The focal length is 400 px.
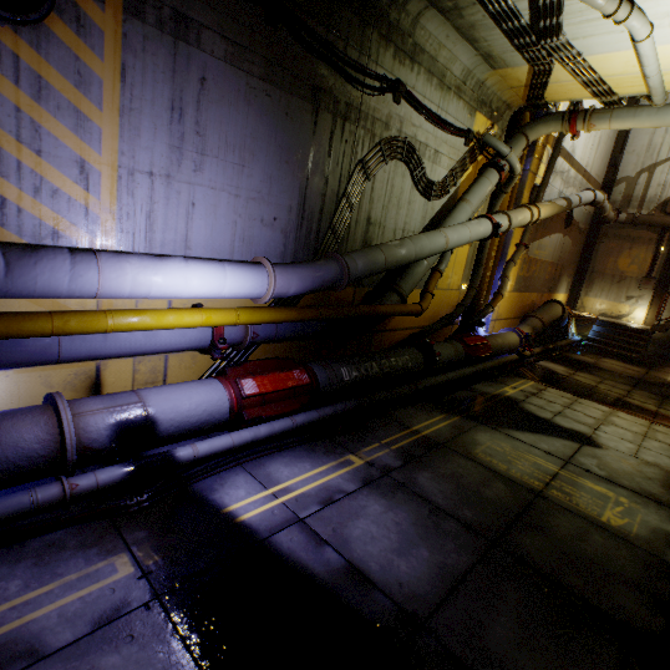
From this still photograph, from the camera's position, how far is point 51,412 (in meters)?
4.06

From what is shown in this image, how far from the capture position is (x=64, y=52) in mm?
4114

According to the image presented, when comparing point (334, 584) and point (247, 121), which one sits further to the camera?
point (247, 121)

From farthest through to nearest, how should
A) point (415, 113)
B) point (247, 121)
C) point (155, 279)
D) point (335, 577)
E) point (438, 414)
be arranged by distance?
point (415, 113) > point (438, 414) > point (247, 121) > point (155, 279) > point (335, 577)

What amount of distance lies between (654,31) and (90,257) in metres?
9.39

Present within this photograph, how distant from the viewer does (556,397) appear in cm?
969

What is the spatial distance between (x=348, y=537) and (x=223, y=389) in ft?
8.09

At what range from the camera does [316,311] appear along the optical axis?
6257 millimetres

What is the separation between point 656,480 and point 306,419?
5754 millimetres

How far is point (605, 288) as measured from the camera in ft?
64.6

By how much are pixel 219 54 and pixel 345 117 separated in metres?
2.44

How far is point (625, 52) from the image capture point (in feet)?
24.4

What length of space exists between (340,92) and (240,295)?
4.15 meters

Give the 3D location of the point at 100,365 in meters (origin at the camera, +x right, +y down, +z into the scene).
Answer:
(-3.05, 0.40, 5.24)

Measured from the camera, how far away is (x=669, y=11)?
20.1ft

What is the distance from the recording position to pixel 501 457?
6.28 metres

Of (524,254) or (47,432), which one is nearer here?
(47,432)

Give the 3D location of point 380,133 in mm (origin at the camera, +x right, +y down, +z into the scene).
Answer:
(883, -3876, 7642)

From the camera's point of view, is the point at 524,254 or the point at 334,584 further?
the point at 524,254

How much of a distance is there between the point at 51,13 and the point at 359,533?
240 inches

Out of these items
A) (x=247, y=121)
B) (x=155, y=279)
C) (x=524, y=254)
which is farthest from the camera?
(x=524, y=254)

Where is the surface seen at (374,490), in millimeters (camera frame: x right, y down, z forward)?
(491, 1922, 4946)

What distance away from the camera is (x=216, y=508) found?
4208 mm
